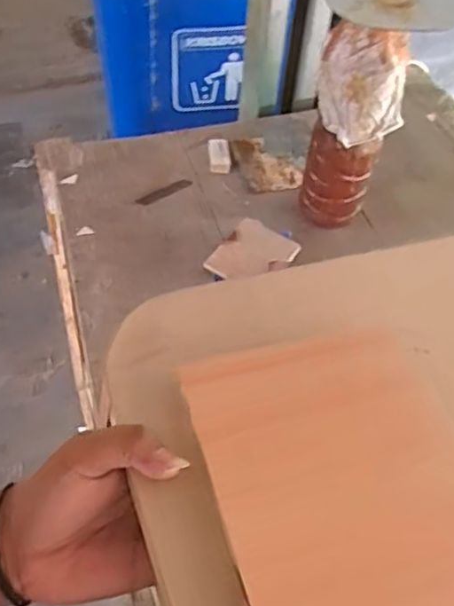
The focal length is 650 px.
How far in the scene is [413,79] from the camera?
1.44 m

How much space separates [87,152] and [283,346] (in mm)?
609

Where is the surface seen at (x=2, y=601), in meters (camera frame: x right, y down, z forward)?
(-0.121, 0.158, 0.367)

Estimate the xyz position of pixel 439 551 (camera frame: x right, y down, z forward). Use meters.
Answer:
(0.109, 0.125, 0.350)

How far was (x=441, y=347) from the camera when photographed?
45.0 centimetres

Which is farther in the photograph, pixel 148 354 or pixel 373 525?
pixel 148 354

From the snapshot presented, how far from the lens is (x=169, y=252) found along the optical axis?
82.1cm

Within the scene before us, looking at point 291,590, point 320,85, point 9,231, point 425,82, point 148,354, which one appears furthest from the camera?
point 9,231

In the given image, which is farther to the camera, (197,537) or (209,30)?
(209,30)

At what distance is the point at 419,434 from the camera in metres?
0.40

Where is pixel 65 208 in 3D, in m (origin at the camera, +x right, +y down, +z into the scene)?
(-0.214, -0.125, 0.841)

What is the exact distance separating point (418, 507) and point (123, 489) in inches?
6.33

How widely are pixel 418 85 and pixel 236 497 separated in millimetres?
1306

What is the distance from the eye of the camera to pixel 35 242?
1.85 metres

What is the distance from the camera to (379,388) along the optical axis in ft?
1.36

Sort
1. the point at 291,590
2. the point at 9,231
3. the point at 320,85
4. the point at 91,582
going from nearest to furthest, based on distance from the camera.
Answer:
the point at 291,590, the point at 91,582, the point at 320,85, the point at 9,231

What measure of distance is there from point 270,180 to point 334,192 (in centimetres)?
13.3

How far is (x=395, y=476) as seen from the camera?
377 millimetres

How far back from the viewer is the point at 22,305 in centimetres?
173.1

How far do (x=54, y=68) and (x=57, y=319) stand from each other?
1.38 metres

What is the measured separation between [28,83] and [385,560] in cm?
249.5

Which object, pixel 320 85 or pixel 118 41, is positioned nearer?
pixel 320 85

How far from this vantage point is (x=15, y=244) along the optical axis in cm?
185.8
